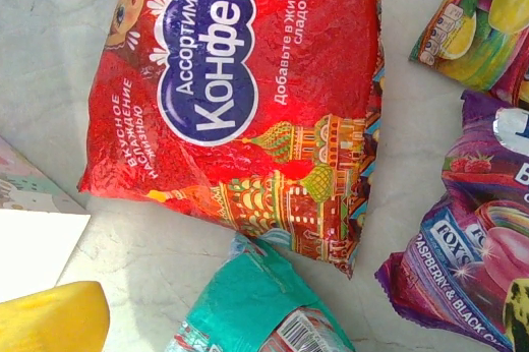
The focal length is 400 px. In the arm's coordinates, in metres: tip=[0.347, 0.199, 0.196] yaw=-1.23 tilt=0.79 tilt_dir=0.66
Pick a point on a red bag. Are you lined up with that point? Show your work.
Red bag: pixel (243, 98)
Where the gripper would land if lowered straight down: (377, 281)
Gap right in the picture ≈ -0.072 m
Gap up in the picture ≈ 0.106 m
Picture right, in the arm's axes = (cos(yaw), sin(yaw)) = (cos(-1.23), sin(-1.23)) = (0.334, -0.942)
Picture up, in the arm's axes = (-sin(yaw), cos(yaw)) = (0.942, 0.334)
Move = gap right × picture right + gap up × picture up = -0.072 × (0.334, -0.942) + 0.106 × (0.942, 0.334) = (0.076, 0.103) m
Target = tip + move = (0.347, 0.199) + (0.076, 0.103) = (0.423, 0.302) m
Distance to move = √(0.076² + 0.103²) = 0.128 m
Lined up (within 0.02 m)? 0.128 ≥ 0.02, so no
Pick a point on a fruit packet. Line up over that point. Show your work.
Fruit packet: pixel (518, 7)
Where the gripper would land if lowered straight down: (377, 281)
Gap right in the picture ≈ 0.088 m
Gap up in the picture ≈ 0.148 m
Picture right, in the arm's axes = (cos(yaw), sin(yaw)) = (cos(-1.23), sin(-1.23)) = (0.334, -0.942)
Picture up, in the arm's axes = (-sin(yaw), cos(yaw)) = (0.942, 0.334)
Move = gap right × picture right + gap up × picture up = 0.088 × (0.334, -0.942) + 0.148 × (0.942, 0.334) = (0.169, -0.033) m
Target = tip + move = (0.347, 0.199) + (0.169, -0.033) = (0.516, 0.166) m
Distance to move = √(0.169² + (-0.033)²) = 0.172 m
Lined up to begin with (within 0.02 m)? 0.172 ≥ 0.02, so no
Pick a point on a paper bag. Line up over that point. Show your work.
Paper bag: pixel (19, 221)
Where the gripper would land if lowered straight down: (377, 281)
Gap right in the picture ≈ -0.256 m
Gap up in the picture ≈ 0.040 m
Picture right, in the arm's axes = (cos(yaw), sin(yaw)) = (cos(-1.23), sin(-1.23)) = (0.334, -0.942)
Picture up, in the arm's axes = (-sin(yaw), cos(yaw)) = (0.942, 0.334)
Move = gap right × picture right + gap up × picture up = -0.256 × (0.334, -0.942) + 0.040 × (0.942, 0.334) = (-0.048, 0.255) m
Target = tip + move = (0.347, 0.199) + (-0.048, 0.255) = (0.299, 0.454) m
Distance to move = √((-0.048)² + 0.255²) = 0.259 m
Lined up to begin with (within 0.02 m)? 0.259 ≥ 0.02, so no
